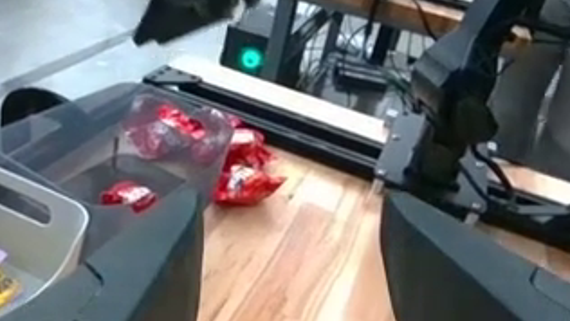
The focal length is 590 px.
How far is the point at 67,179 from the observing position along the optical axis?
1.849 ft

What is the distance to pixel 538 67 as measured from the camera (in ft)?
5.459

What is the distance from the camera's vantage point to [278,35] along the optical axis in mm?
1914

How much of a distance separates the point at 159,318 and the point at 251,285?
44.0 centimetres

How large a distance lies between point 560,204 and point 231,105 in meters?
0.413

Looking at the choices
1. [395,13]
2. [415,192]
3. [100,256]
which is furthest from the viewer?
[395,13]

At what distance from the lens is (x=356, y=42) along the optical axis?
293.3 cm

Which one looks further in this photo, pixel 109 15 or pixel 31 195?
pixel 109 15

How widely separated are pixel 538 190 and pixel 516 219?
0.350 feet

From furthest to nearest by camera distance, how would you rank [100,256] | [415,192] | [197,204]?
1. [415,192]
2. [197,204]
3. [100,256]

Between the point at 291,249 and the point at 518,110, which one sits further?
the point at 518,110

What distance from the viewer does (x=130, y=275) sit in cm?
7.1

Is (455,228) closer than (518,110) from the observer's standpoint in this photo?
Yes

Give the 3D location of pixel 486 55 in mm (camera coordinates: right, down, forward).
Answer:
(207, -110, 612)

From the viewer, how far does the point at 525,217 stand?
66.2cm

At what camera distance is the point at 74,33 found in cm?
323.7

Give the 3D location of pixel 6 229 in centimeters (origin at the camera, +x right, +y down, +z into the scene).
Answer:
(-20.9, 5.2, 42.8)

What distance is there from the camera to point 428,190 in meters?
0.669

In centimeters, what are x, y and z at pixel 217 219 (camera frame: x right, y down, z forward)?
(-6.6, 5.6, 56.8)

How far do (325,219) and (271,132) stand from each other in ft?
0.515

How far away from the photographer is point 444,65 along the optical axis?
61.2cm

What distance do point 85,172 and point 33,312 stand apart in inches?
21.37

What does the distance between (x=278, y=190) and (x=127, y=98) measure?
0.638 feet
